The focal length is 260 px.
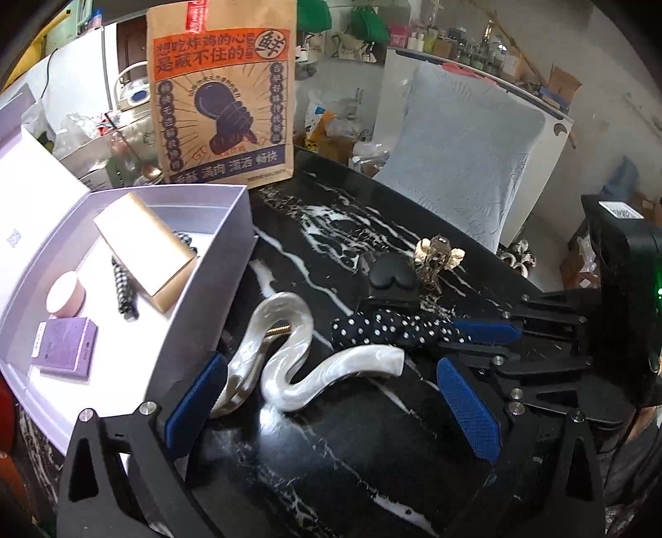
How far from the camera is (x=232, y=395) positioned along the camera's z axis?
0.395ft

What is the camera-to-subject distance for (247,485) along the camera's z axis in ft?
0.347

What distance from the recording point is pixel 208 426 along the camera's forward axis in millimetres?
125

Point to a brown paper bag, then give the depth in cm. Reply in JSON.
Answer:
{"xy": [223, 95], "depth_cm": 18.3}

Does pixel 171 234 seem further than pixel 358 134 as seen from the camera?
No

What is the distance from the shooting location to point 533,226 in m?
1.670

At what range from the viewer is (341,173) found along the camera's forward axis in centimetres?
32.5

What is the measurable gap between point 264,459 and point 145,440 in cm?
9.3

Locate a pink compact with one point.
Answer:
[64, 291]

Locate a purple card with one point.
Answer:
[64,349]

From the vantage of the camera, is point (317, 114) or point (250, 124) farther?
point (317, 114)

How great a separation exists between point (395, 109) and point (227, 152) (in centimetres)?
150.2

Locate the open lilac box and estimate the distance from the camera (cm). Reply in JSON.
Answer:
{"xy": [231, 194], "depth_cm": 18.9}

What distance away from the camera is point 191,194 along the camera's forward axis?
19.1 cm

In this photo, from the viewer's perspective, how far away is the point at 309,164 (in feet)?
1.106

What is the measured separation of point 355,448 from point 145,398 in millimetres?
117

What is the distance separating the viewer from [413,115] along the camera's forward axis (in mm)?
631

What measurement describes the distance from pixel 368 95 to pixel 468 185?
5.283 feet

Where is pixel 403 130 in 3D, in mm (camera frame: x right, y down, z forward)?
(228, -467, 673)

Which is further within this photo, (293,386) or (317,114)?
(317,114)

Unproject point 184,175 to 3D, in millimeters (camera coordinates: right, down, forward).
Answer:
(-152, -109, 217)

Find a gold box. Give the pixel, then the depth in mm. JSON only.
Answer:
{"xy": [142, 248], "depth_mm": 146}

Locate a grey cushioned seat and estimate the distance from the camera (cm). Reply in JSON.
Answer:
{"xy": [463, 145], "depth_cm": 59.4}
